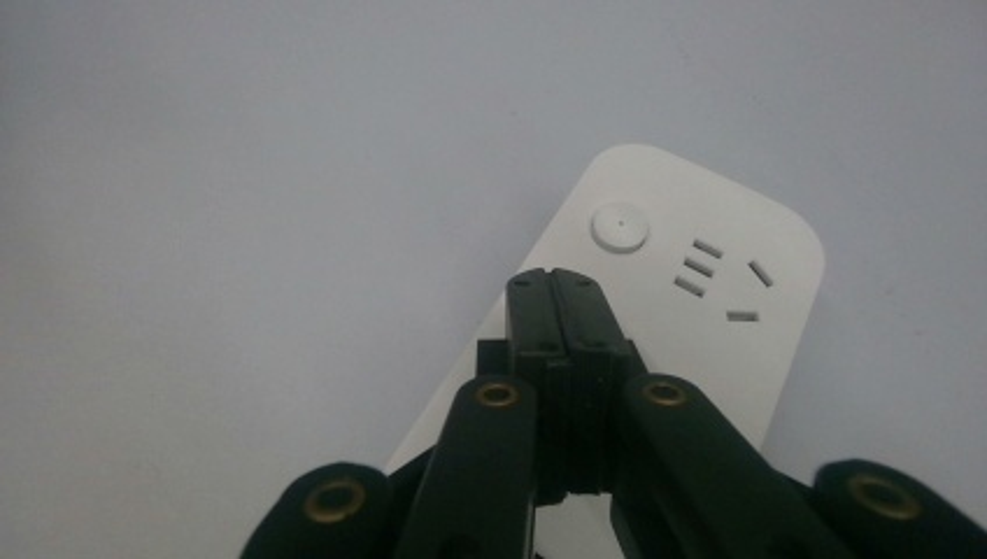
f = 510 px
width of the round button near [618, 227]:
0.015 m
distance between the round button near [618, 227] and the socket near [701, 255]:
0.023 m
